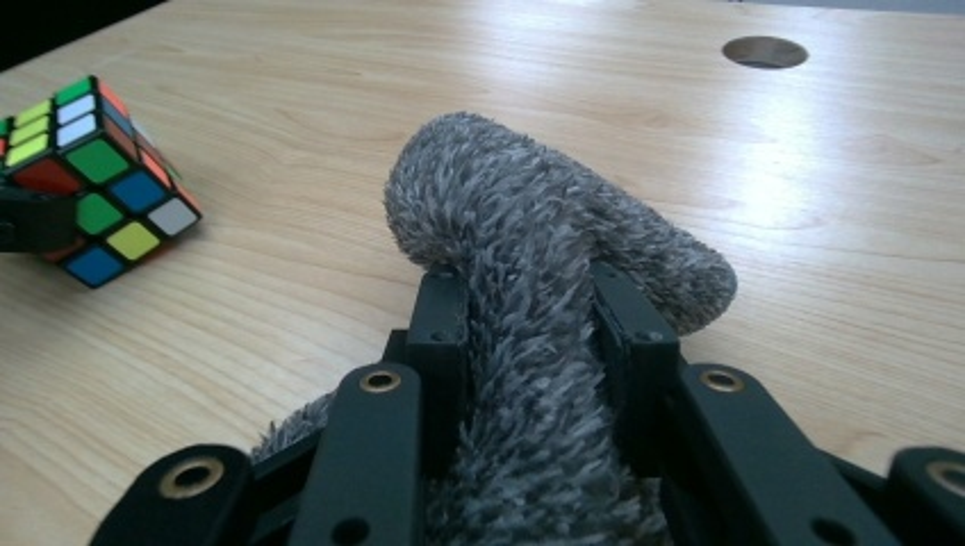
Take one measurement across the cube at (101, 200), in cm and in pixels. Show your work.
Physical size ≈ 7.6 cm
Edges: (37, 103), (141, 260)
Apparent size = √((141 - 37)² + (260 - 103)²) = 188 px
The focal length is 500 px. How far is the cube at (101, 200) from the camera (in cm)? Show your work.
Distance = focal length · physical size / apparent size = 500 · 7.6 / 188 = 20.2 cm
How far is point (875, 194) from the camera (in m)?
0.214
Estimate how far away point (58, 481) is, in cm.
15.8
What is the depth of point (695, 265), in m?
0.126
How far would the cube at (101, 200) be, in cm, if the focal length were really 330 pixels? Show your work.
Distance = focal length · physical size / apparent size = 330 · 7.6 / 188 = 13.3 cm
